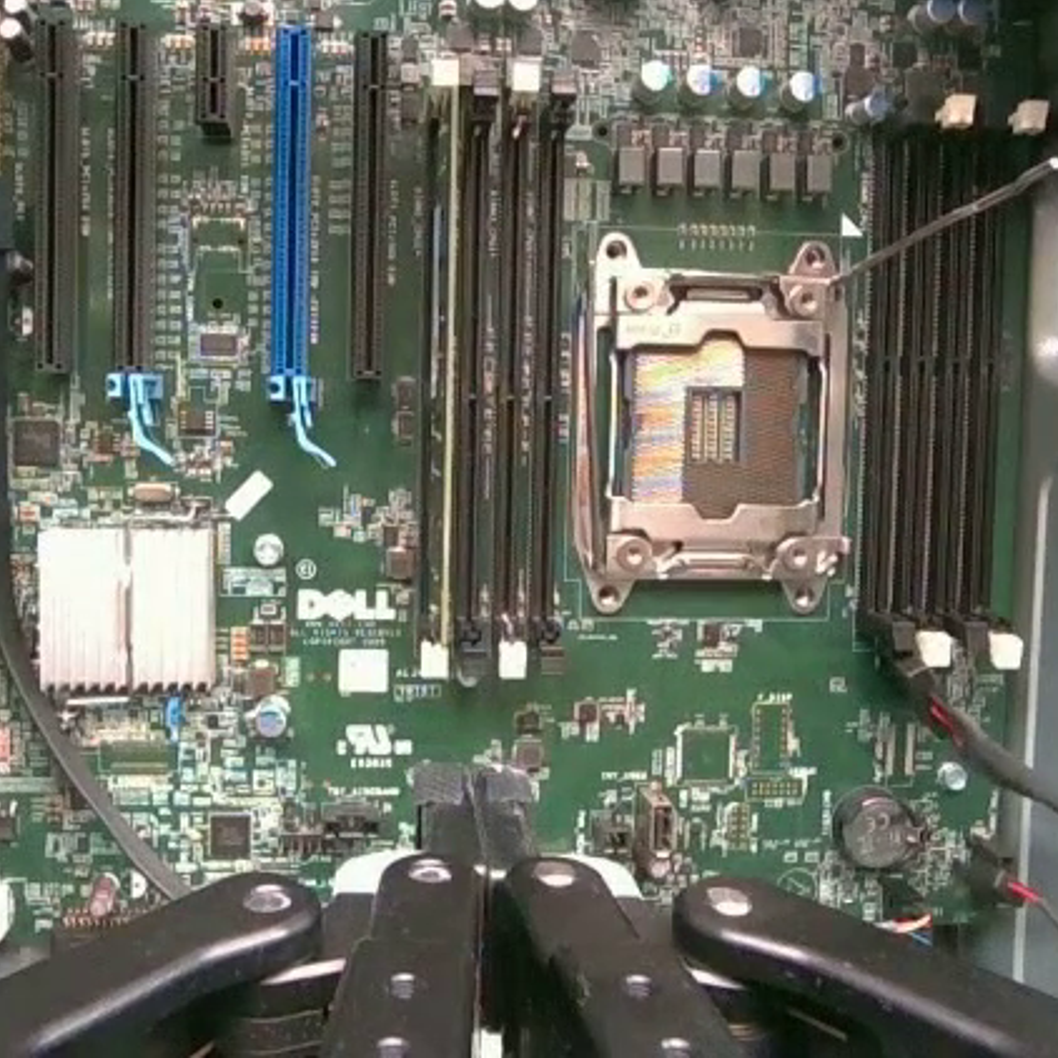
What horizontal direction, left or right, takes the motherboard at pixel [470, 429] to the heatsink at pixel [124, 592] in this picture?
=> Left
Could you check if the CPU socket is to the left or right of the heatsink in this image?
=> Right
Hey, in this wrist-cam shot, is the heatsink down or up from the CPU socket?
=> Down
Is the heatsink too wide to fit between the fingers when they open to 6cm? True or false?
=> False
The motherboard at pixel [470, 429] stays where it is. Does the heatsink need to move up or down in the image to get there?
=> Up
